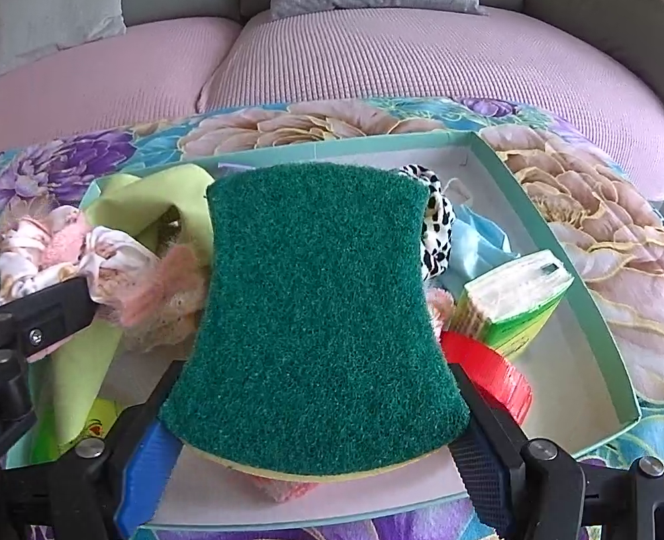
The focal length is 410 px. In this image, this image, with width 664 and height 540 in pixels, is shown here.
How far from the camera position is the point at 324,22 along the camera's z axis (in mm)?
579

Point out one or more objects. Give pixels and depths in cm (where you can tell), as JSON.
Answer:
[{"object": "leopard-print cloth", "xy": [432, 222]}, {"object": "green-and-yellow sponge", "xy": [318, 328], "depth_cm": 10.1}, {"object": "tray", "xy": [596, 323], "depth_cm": 17.5}, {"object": "tissue pack", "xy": [515, 304], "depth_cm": 13.9}]

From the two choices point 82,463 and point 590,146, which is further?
point 590,146

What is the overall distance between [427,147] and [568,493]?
0.864 ft

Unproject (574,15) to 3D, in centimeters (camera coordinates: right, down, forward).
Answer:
(54.8, -55.2, 65.1)

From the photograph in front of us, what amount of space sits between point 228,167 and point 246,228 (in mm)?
155

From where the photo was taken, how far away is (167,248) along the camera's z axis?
0.164 m

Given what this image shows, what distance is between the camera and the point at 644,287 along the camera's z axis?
0.199 m

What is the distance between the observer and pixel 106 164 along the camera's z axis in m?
0.324

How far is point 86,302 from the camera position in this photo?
0.124m

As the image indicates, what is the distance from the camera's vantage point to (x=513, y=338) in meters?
0.149

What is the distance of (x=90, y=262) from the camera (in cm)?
12.8

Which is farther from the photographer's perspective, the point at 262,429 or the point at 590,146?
the point at 590,146

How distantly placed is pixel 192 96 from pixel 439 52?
34.1cm

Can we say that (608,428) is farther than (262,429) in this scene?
Yes

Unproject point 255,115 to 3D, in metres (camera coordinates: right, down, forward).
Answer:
(-0.073, -0.149, 0.368)

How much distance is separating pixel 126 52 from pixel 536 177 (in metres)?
0.650

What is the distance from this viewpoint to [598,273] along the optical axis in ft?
0.698
